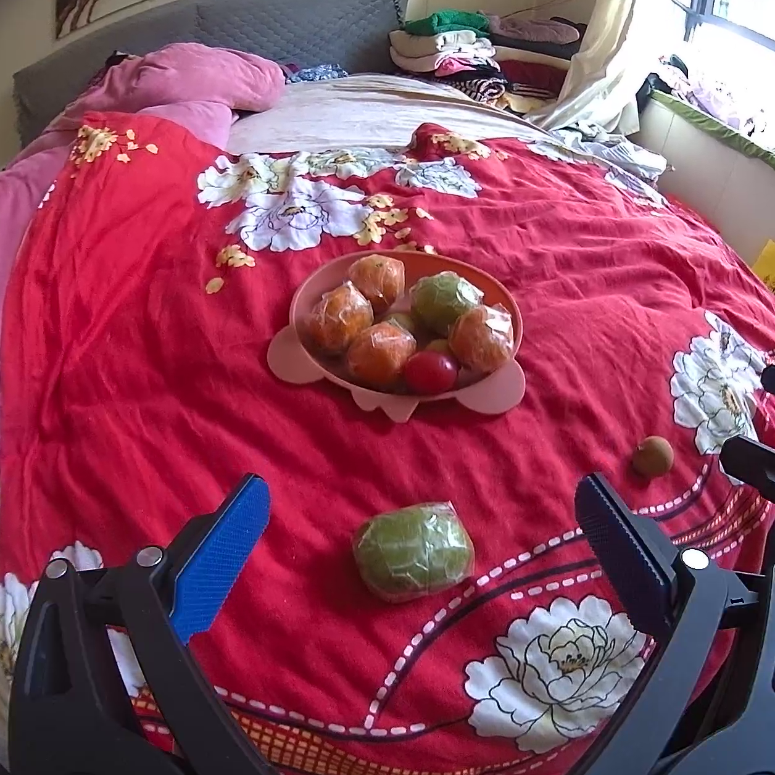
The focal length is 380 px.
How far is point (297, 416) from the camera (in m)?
0.21
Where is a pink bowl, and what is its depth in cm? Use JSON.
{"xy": [498, 391], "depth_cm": 22.0}
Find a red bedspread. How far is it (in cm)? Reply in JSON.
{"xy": [141, 397], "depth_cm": 20.9}
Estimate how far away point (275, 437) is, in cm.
19.9
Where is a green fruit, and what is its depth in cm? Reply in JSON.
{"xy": [443, 297], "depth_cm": 23.9}
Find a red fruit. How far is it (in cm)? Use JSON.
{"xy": [429, 372], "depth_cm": 21.2}
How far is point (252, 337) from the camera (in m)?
0.23
